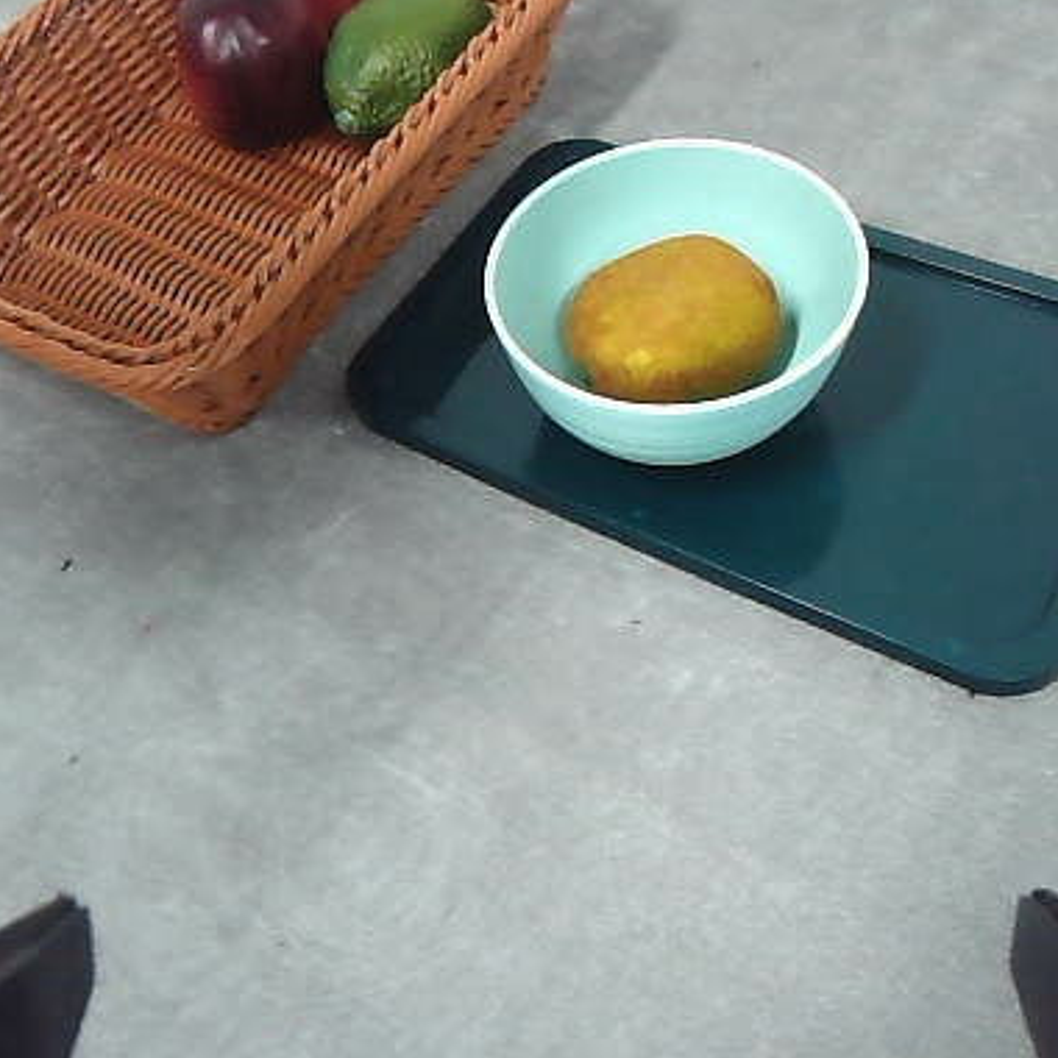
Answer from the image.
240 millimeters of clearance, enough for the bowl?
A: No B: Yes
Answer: B: Yes
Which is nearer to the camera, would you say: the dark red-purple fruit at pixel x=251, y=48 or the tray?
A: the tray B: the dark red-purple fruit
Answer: A: the tray
